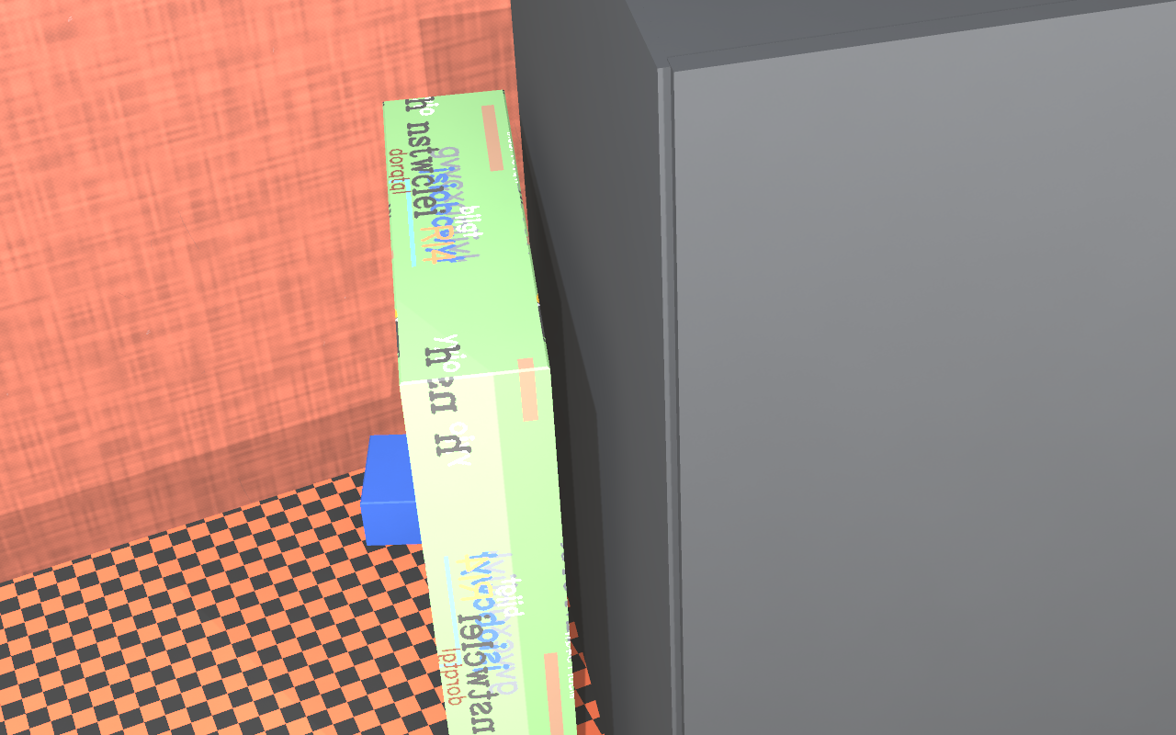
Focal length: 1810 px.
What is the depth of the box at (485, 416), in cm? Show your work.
Actual span ≈ 5.2 cm
Endpoints: (405, 424), (552, 411)
Span in pixels = √((552 − 405)² + (424 − 411)²) = 148 px
Depth = focal length × actual span / span in pixels = 1810 × 5.2 / 148 = 63.6 cm
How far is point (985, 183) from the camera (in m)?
0.52
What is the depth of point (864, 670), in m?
0.64
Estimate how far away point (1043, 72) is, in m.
0.50
